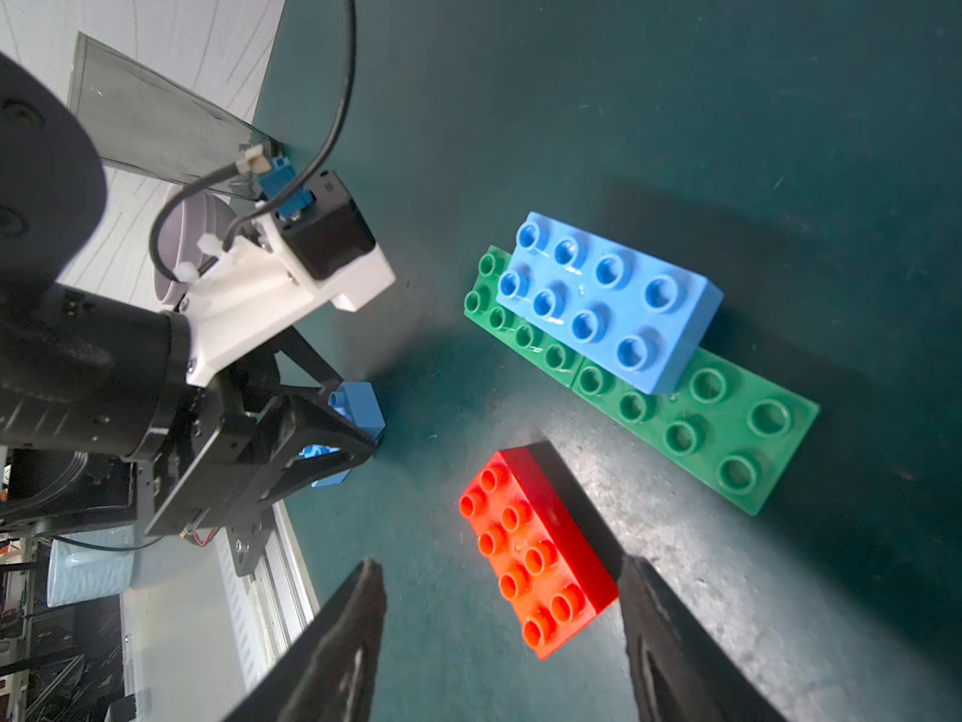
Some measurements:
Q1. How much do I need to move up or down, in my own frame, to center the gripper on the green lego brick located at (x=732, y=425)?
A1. 22 millimeters up.

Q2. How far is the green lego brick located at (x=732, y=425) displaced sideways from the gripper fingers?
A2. 64 millimeters right.

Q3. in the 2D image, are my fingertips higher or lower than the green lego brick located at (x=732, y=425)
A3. Lower.

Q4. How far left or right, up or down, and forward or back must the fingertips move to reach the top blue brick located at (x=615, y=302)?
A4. 33 millimeters right, then 48 millimeters up, then 51 millimeters forward.

